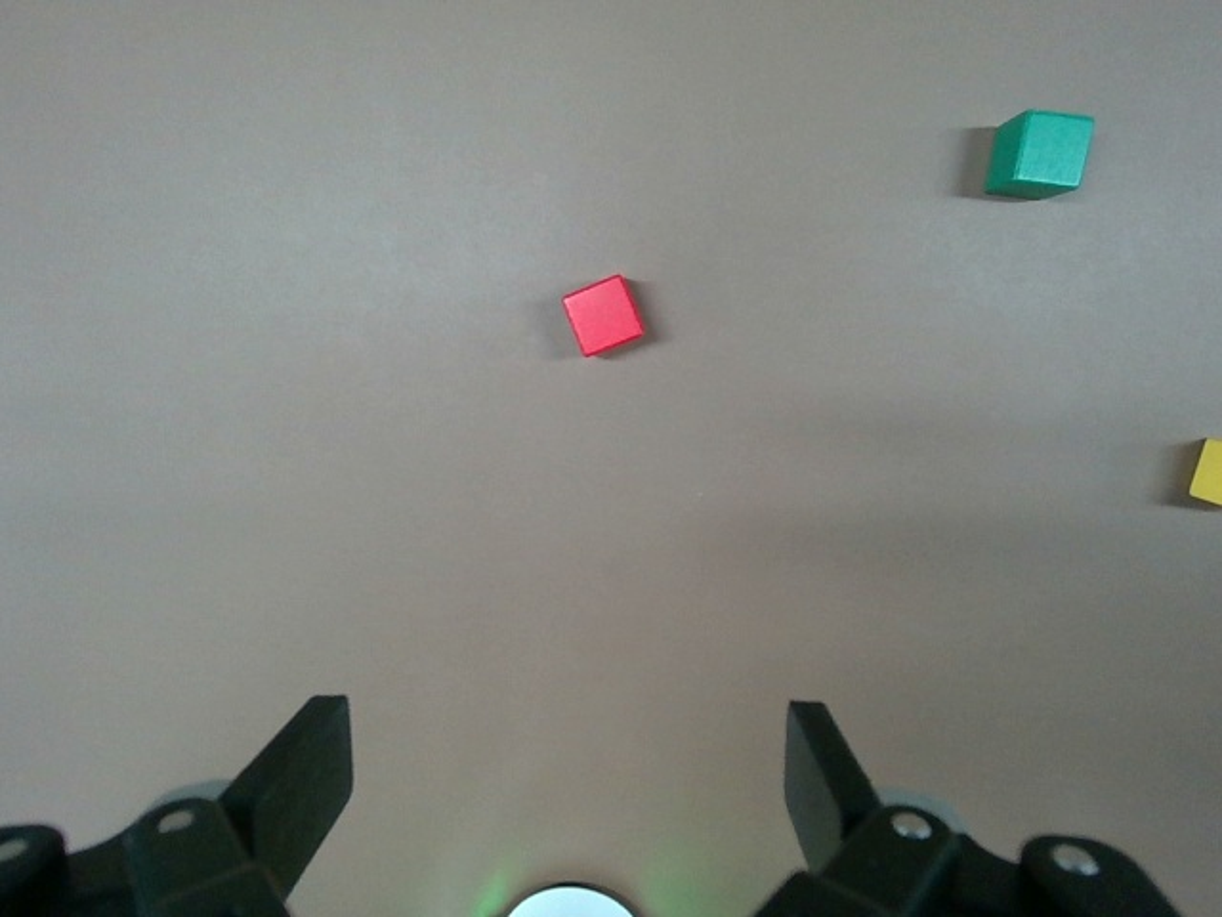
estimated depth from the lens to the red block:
55.9 cm
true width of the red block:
4.9 cm
